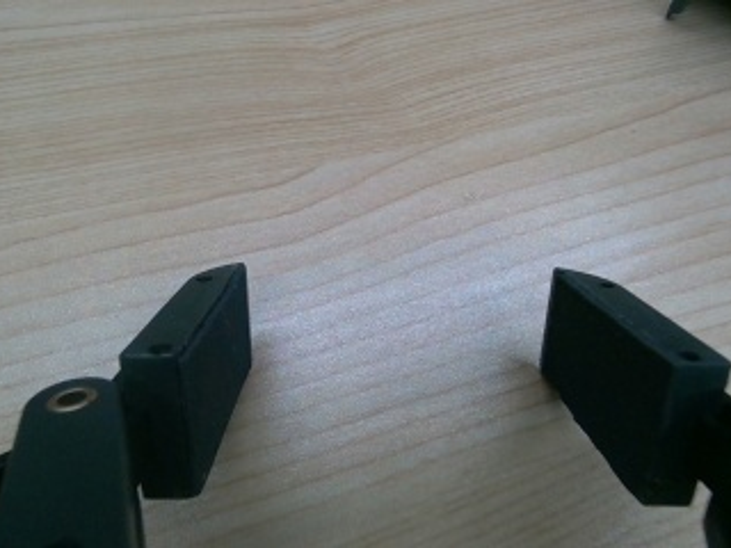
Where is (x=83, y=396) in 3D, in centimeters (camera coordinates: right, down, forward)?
(-3.8, 1.6, 6.5)

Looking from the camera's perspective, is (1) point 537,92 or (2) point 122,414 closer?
(2) point 122,414

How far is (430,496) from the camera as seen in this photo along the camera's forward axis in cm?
10.0

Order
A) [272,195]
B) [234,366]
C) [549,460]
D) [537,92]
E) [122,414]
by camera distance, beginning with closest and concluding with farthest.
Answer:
[122,414] < [234,366] < [549,460] < [272,195] < [537,92]

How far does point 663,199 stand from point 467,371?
7.8 cm

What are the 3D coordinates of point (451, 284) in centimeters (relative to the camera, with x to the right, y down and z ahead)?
(2.1, 0.3, 12.3)

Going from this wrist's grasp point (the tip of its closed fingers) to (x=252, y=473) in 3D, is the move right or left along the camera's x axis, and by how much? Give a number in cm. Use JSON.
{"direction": "left", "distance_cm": 2.9}

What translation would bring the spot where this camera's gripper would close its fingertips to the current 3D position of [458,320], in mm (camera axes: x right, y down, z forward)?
(16, 4, 5)

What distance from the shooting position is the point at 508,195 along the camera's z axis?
0.137m

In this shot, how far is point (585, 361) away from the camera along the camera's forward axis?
83 mm

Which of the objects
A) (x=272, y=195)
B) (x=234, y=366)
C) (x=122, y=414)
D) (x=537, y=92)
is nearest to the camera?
(x=122, y=414)

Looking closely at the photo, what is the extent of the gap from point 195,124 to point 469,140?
8.0 centimetres

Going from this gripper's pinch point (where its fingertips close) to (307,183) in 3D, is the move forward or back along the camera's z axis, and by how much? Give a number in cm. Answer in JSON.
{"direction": "forward", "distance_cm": 2.2}

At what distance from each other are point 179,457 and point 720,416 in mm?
73

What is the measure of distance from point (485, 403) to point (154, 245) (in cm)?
8.8

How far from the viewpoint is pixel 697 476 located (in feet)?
0.223

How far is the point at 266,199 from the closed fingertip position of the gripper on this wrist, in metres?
0.046

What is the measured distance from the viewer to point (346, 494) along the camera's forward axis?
0.099 m

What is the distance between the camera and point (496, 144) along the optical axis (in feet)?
0.478

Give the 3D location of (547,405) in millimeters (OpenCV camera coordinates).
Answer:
(40, 29, 110)

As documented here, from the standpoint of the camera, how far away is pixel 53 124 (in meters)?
0.140

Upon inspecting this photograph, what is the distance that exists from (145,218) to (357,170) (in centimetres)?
5.8

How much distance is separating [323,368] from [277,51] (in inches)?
4.23

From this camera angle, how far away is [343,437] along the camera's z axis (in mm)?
104

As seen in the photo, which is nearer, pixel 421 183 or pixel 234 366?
pixel 234 366

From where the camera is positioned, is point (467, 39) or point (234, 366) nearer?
point (234, 366)

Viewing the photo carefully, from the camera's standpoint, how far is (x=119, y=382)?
0.218ft
